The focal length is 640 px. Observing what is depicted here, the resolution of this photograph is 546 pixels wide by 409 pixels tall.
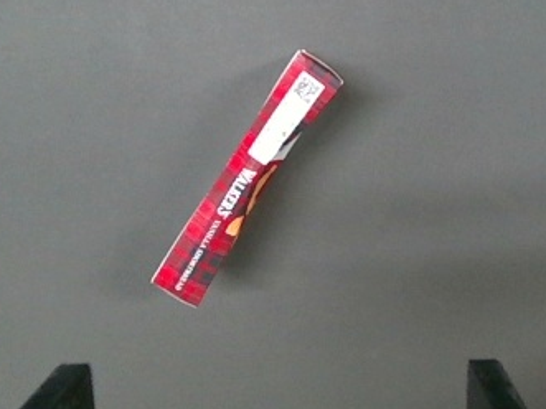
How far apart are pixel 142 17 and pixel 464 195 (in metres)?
0.327

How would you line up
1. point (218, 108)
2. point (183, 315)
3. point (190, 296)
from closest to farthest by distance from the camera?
point (190, 296)
point (218, 108)
point (183, 315)

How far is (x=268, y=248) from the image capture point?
1.951ft

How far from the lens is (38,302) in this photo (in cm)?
62.0

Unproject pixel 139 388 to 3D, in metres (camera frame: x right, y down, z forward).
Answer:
(-0.125, 0.173, 0.632)

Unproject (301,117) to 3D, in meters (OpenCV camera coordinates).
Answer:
(0.022, -0.067, 0.488)

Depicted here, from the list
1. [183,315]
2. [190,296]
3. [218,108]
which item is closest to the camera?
[190,296]

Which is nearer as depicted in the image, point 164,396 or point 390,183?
point 390,183

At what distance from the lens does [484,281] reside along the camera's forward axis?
1.931ft

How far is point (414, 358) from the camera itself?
2.000ft

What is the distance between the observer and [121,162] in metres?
0.586

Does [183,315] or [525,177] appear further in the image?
[183,315]

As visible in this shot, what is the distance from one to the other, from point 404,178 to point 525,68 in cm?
14.5

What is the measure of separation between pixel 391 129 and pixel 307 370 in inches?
9.49

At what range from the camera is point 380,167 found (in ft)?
1.876

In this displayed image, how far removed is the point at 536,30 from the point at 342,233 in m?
0.250

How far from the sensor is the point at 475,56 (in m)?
0.545

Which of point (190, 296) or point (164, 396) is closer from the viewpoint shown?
point (190, 296)

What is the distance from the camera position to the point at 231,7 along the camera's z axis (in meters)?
0.550

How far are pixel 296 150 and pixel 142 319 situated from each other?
0.213m

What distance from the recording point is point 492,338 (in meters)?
0.601

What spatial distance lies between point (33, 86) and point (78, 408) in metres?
0.495

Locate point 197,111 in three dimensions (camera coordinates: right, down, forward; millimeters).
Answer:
(-66, -84, 571)
